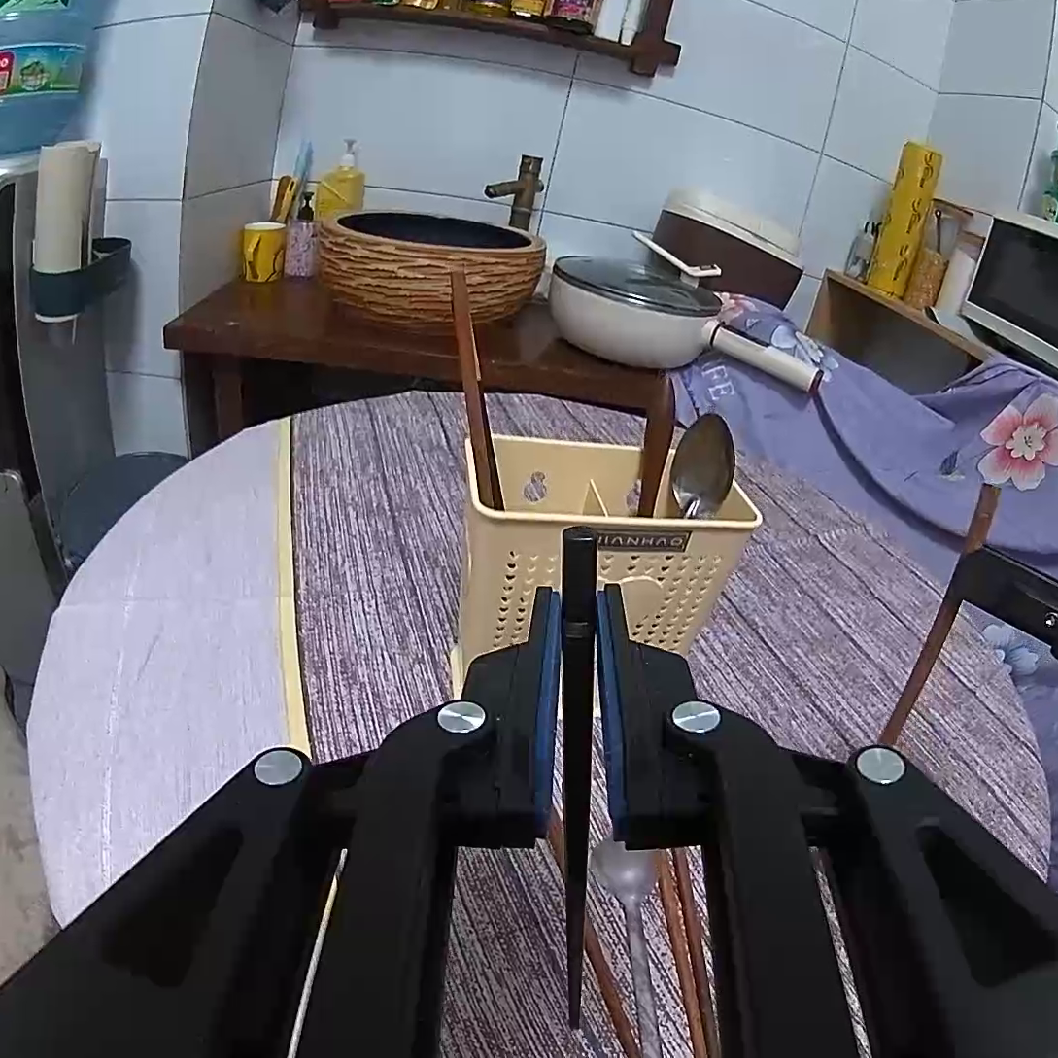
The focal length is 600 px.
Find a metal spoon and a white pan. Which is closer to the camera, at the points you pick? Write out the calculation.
Metal spoon: at (704, 466), depth ≈ 32.3 cm
White pan: at (631, 311), depth ≈ 85.1 cm
Compare the depths: 32.3 < 85.1
Closer to the camera: metal spoon
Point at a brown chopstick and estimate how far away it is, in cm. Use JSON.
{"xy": [476, 408], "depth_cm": 28.3}
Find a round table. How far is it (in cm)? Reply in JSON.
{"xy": [175, 670], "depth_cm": 28.4}
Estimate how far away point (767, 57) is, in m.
1.067
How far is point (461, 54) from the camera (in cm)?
99.7
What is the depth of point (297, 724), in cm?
28.4
